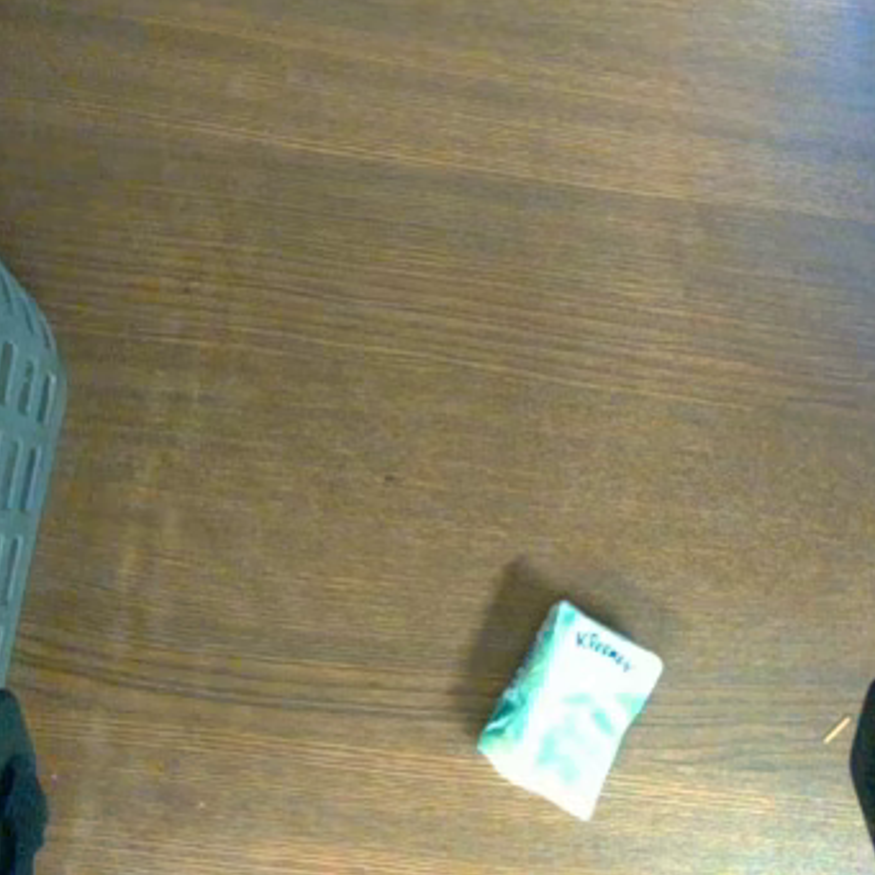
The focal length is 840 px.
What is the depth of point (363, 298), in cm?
41.4
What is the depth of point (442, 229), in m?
0.422
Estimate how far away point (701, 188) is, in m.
0.431
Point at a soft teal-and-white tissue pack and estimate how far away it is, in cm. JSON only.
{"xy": [576, 696], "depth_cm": 35.6}
